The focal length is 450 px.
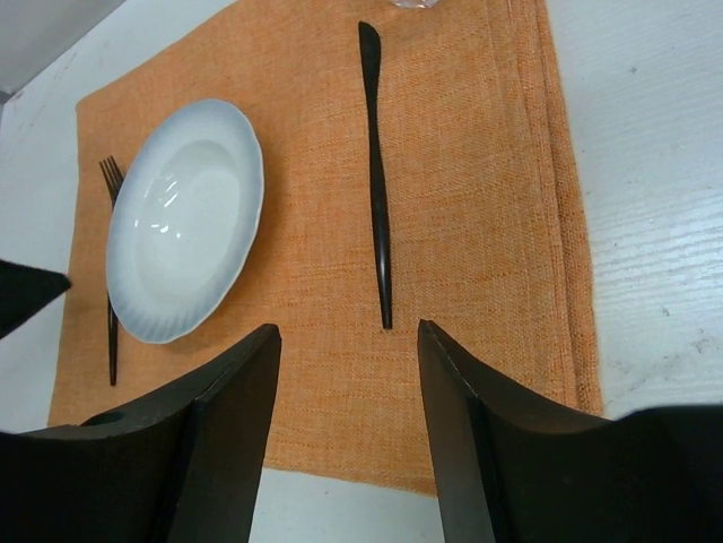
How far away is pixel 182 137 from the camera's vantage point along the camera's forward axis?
344 millimetres

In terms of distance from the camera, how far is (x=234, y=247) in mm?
292

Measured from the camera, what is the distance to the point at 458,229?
24.0cm

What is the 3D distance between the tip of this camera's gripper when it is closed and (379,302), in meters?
0.111

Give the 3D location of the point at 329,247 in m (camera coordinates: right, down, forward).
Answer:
(-0.022, -0.018, 0.285)

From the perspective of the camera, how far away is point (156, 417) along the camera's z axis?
0.073 meters

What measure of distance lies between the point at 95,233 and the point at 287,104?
255mm

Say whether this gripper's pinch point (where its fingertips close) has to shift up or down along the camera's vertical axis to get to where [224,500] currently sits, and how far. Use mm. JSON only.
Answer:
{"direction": "down", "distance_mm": 25}

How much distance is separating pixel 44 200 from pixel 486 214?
556mm

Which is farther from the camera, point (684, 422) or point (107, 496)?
point (107, 496)

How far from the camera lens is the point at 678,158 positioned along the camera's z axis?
199 mm

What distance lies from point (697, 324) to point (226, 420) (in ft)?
0.631

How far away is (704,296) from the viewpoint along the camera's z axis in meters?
0.185

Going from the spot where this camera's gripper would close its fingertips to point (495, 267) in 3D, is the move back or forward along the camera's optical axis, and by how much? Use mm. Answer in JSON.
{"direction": "forward", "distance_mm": 73}

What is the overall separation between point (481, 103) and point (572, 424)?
218 millimetres

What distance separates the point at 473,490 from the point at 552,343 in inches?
5.58

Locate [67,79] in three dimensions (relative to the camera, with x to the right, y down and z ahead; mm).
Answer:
(-388, -255, 577)

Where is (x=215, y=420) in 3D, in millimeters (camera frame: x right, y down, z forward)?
(-28, 27, 83)

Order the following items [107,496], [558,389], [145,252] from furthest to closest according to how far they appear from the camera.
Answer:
[145,252], [558,389], [107,496]

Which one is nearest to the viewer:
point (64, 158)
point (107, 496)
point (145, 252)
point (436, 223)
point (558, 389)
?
point (107, 496)

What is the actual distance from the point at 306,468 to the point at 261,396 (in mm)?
171

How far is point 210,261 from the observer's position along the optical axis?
0.330 m

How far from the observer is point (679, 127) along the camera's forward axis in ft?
0.659

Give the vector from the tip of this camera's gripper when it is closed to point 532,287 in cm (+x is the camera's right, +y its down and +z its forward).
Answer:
(8.4, -1.3, 5.9)

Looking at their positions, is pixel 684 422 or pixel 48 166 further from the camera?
pixel 48 166

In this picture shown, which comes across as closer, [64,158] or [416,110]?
[416,110]

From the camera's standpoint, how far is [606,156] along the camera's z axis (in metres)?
0.215
